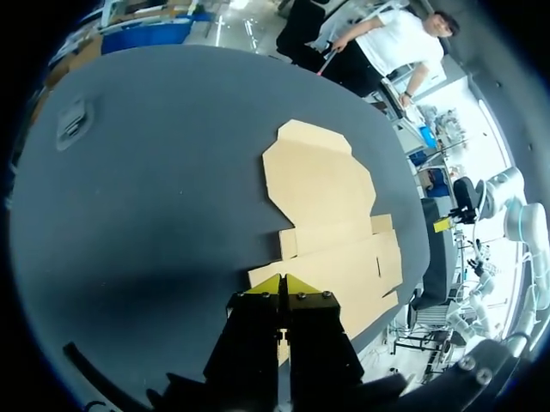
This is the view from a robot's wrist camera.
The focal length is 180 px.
Of the two, the spot at pixel x=383, y=328 and the spot at pixel x=170, y=336, which is closest to the camera?
=> spot at pixel x=170, y=336
Estimate the distance between the camera and the spot at pixel x=203, y=191. Measure in millimetres. Digits only.
=> 197
How far from the camera would you say the spot at pixel x=171, y=142 is, in millimetres? Digits only.
=> 187
The spot at pixel x=216, y=65 is how far from the camera, in millimetres? Digits only.
=> 250
In this picture, how far from the camera is the spot at pixel x=195, y=90, in millimetres? Digits only.
=> 218
distance from camera to the spot at pixel x=221, y=183, in millimetres? Digits only.
=> 211
